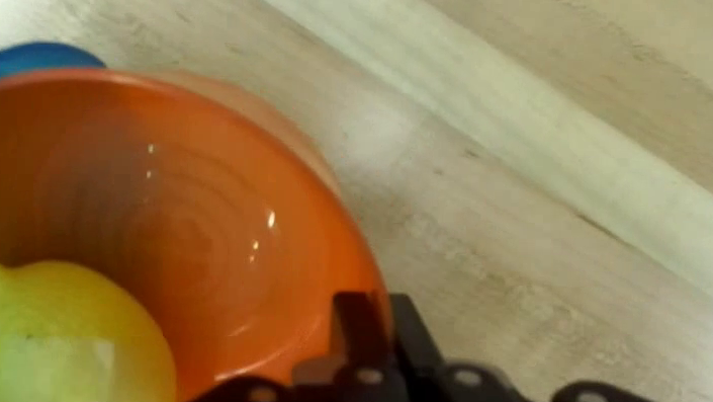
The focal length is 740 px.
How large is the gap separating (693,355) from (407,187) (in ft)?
0.341

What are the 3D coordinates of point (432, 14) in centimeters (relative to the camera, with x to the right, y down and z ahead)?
(2.2, -5.7, 23.9)

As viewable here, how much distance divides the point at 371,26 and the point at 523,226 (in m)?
0.078

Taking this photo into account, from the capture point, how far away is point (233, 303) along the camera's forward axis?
18.9cm

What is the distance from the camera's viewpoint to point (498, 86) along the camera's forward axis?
24.2 cm

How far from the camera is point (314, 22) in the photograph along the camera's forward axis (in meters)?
0.234

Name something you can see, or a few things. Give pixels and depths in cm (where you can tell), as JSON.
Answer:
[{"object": "orange bowl", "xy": [224, 273], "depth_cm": 18.7}, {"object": "lemon", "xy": [66, 366]}]

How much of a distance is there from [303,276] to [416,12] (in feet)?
0.323

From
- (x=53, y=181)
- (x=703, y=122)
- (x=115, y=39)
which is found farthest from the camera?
(x=703, y=122)

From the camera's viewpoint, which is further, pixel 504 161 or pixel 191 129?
pixel 504 161

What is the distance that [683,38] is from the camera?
0.821 ft

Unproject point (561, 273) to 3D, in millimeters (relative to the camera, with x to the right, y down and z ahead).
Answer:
(63, 23, 243)

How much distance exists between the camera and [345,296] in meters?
0.164

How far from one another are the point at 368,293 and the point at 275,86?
9.2 cm

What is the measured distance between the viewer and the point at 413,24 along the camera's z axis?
0.782 feet

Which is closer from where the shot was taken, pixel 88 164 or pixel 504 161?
pixel 88 164

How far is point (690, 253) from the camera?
0.249 metres

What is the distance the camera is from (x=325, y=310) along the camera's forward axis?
0.184 meters
